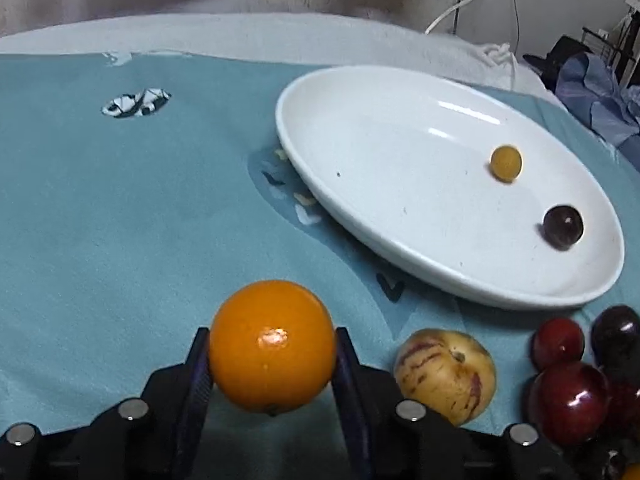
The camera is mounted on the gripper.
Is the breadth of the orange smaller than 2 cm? No.
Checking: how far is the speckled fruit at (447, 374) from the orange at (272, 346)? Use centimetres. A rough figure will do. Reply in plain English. Between the speckled fruit and the orange, the distance is 7 cm.
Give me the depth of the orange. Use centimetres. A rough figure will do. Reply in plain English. The distance between the lens and the orange is 10 cm.
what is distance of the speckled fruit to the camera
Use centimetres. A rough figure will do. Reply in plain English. In camera coordinates, the speckled fruit has a depth of 12 cm.
